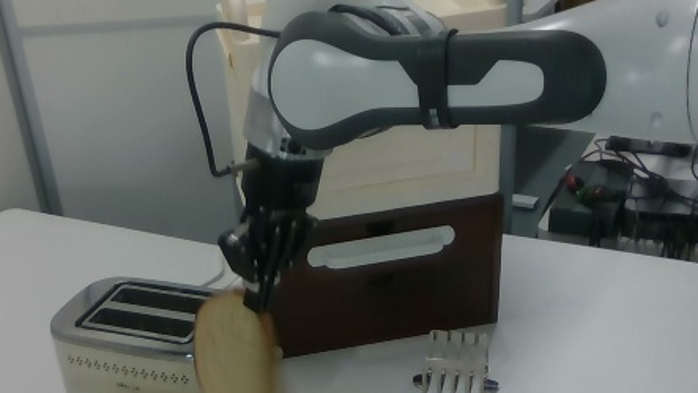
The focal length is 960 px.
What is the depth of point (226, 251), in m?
0.927
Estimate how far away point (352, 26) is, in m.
0.722
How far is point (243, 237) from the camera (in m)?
0.918
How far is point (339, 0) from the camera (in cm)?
79.9
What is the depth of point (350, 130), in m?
0.724
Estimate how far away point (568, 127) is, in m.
0.663
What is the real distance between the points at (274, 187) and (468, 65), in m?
0.274
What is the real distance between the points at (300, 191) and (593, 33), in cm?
33.3
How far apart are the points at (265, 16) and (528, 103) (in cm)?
28.3
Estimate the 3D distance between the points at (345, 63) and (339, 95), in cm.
2.3
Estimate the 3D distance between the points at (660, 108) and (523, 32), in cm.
10.3
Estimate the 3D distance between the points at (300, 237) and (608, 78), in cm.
41.2
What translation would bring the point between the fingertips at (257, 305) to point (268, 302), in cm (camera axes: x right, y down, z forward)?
1.2, -0.3, -0.6
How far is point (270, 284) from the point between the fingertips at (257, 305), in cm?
2.9
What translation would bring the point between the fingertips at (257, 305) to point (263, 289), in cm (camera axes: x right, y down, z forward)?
0.7, -1.5, -2.5
